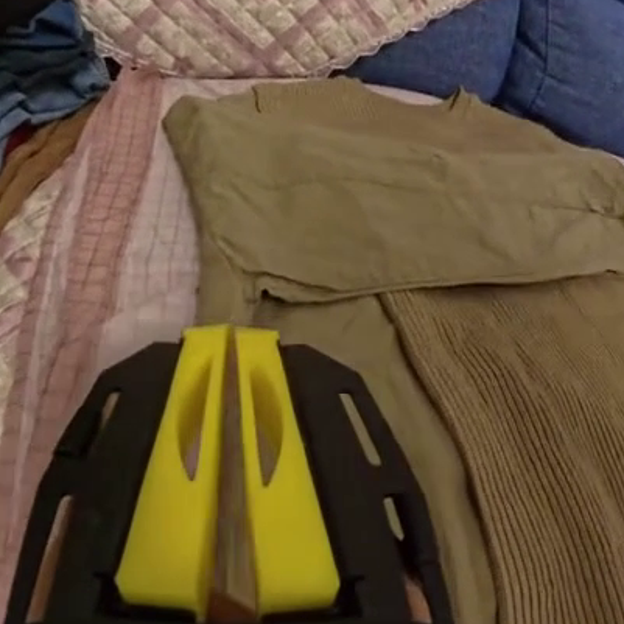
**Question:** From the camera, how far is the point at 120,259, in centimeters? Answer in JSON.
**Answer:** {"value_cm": 52.5}

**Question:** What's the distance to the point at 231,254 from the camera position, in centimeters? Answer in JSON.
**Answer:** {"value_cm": 50.5}

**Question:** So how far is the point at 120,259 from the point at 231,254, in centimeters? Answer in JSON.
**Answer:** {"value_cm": 15.2}

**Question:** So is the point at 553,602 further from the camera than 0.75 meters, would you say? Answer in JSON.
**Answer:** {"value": false}

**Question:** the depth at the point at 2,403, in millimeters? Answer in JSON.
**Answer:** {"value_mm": 373}

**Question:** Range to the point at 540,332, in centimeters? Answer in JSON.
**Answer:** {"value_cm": 56.5}

